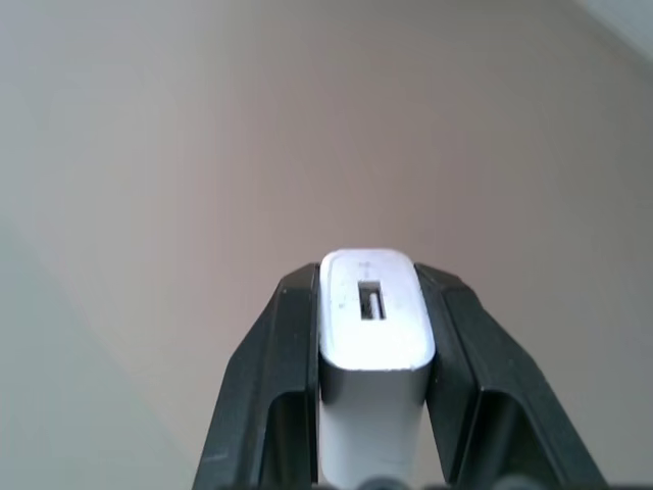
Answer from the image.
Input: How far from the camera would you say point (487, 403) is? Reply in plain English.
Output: Maybe 61 mm.
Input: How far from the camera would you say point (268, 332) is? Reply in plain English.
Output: Maybe 71 mm.
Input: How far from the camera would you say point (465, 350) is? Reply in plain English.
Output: Maybe 65 mm.
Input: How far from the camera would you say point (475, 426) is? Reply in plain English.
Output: Maybe 62 mm.
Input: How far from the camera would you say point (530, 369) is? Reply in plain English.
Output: Maybe 63 mm.
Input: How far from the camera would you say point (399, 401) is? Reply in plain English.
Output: Maybe 75 mm.
